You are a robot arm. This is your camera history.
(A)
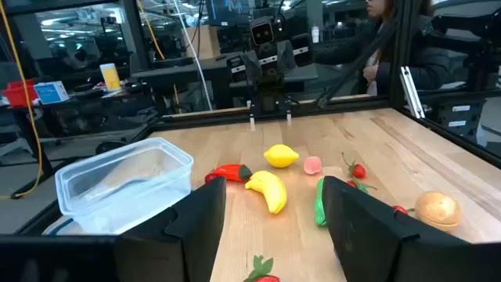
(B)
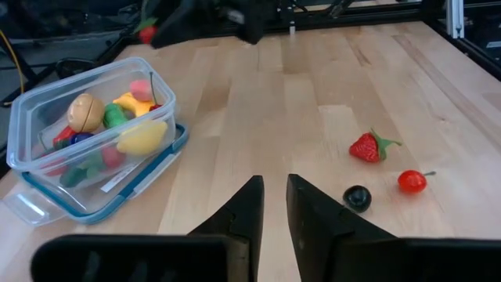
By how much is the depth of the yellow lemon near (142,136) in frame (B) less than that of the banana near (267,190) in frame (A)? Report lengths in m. 0.085
